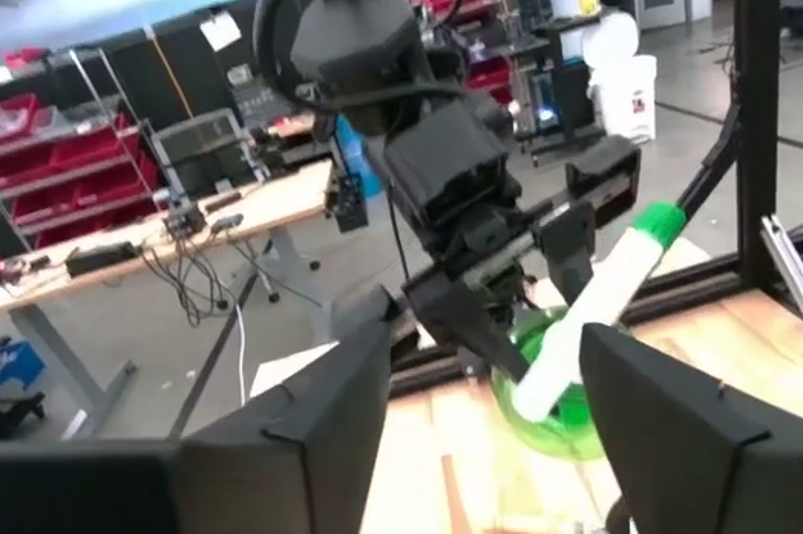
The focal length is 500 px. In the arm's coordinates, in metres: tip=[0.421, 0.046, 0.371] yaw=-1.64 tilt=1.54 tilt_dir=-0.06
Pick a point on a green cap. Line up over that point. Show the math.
Green cap: at (659, 221)
Where the gripper would land: below the image
Gap right in the image ≈ 0.065 m
Gap up in the image ≈ 0.074 m
Image right, in the arm's axes = (cos(yaw), sin(yaw)) = (cos(-1.64), sin(-1.64)) = (-0.069, -0.998)
Image up, in the arm's axes = (-sin(yaw), cos(yaw)) = (0.998, -0.069)
Move = gap right × image right + gap up × image up = 0.065 × (-0.069, -0.998) + 0.074 × (0.998, -0.069) = (0.069, -0.070) m
Goal = tip + move = (0.421, 0.046) + (0.069, -0.070) = (0.490, -0.024) m
Distance to move = √(0.069² + (-0.070)²) = 0.098 m
Already lined up (within 0.02 m)? 0.098 ≥ 0.02, so no
